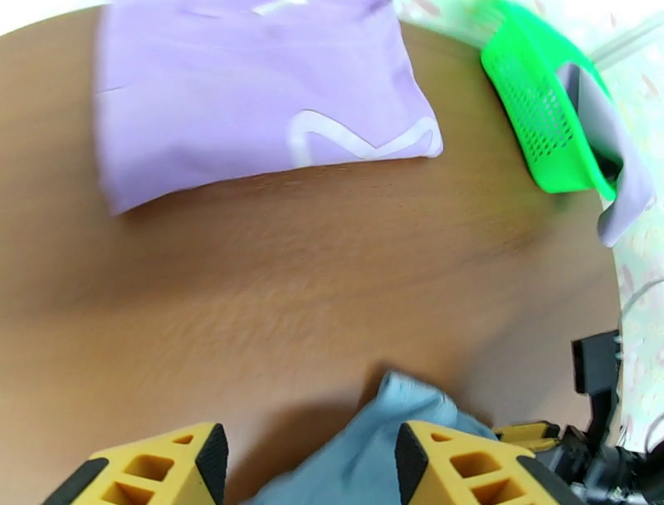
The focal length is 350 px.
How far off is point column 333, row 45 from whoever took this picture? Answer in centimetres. It's 21.0 cm away.
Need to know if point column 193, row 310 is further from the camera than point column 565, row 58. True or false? False.
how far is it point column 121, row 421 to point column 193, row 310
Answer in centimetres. Around 7.9 cm.
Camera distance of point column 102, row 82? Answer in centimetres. The camera is 15.3 cm from point column 102, row 82.
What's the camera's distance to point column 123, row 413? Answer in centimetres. Close to 15.5 cm.
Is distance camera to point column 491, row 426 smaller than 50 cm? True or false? True.
